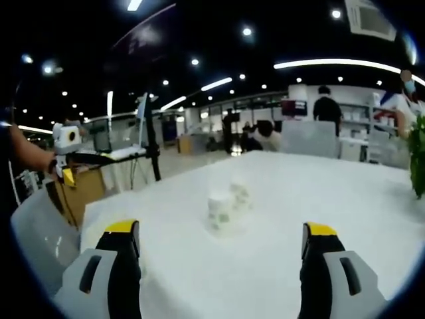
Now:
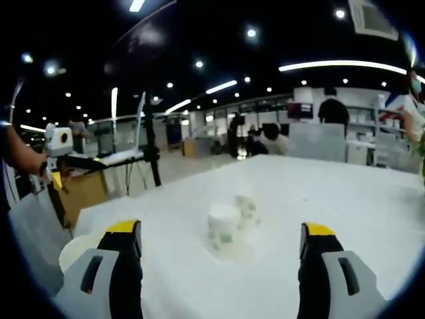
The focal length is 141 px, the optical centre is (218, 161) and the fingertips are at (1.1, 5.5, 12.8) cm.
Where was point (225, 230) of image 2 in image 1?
[223, 222]
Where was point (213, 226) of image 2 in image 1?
[211, 219]
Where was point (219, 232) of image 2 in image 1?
[217, 223]
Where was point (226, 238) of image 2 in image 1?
[224, 228]
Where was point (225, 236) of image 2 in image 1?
[223, 227]
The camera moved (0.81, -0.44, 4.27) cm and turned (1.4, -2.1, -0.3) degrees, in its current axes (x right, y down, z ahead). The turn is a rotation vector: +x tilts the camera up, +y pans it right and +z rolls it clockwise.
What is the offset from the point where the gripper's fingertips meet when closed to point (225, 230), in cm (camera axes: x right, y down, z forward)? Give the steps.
Same point in image 1: (223, 222)
Lens distortion: too large to triangulate
Estimated depth ≈ 19.0 cm
Right of the camera ≈ 1.0 cm
Down from the camera ≈ 10.1 cm
From the fingertips = (right, down, depth) - fingertips = (1.0, 10.1, 19.0) - (1.1, 5.5, 12.8) = (-0.1, 4.6, 6.2) cm
Between the fingers? no
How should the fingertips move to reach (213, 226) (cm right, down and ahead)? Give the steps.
Same point in image 1: (211, 219)
Lens distortion: too large to triangulate
Estimated depth ≈ 19.7 cm
Right of the camera ≈ -0.8 cm
Down from the camera ≈ 9.9 cm
From the fingertips = (right, down, depth) - fingertips = (-0.8, 9.9, 19.7) - (1.1, 5.5, 12.8) = (-1.9, 4.4, 6.9) cm
Between the fingers? no
